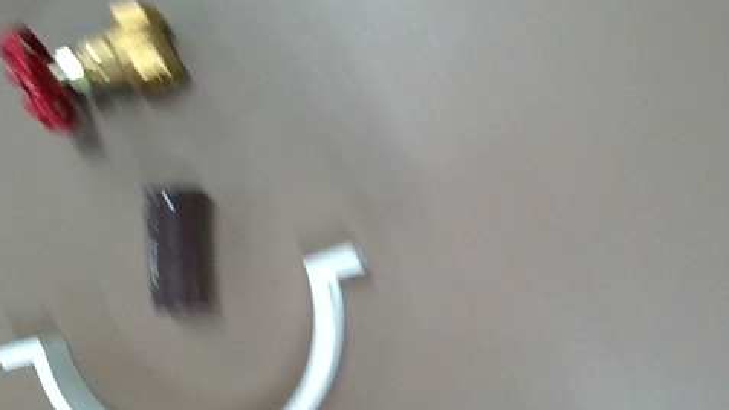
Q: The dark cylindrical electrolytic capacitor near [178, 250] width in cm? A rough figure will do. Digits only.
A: 3
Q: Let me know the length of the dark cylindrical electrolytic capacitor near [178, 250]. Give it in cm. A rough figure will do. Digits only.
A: 6
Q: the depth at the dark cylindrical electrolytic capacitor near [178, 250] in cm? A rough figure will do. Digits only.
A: 29
